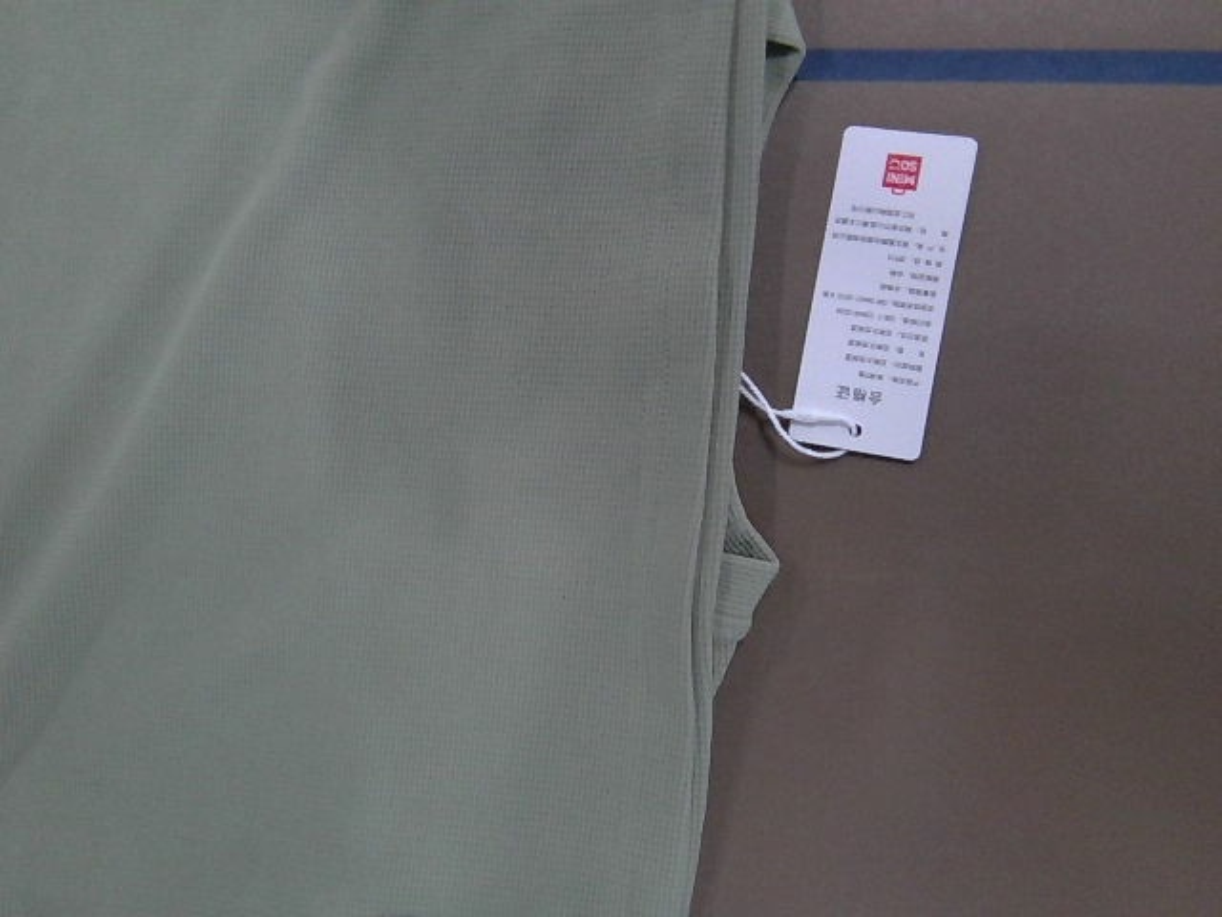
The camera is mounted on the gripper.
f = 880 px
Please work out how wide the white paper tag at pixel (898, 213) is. 0.040m.
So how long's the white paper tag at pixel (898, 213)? 0.099m.
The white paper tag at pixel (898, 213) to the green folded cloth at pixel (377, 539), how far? 0.198m.
